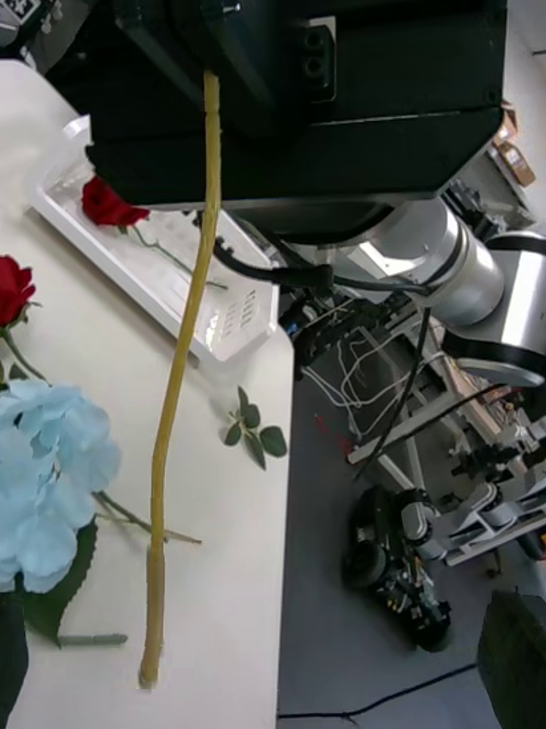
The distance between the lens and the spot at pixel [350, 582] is 2.20 m.
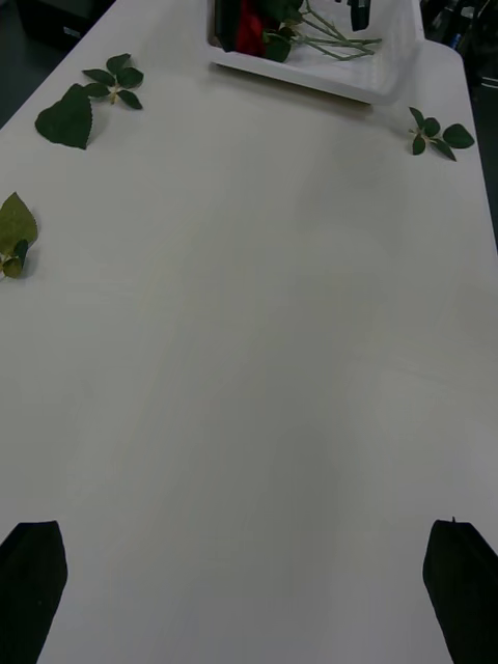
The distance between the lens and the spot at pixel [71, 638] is 0.30 m.
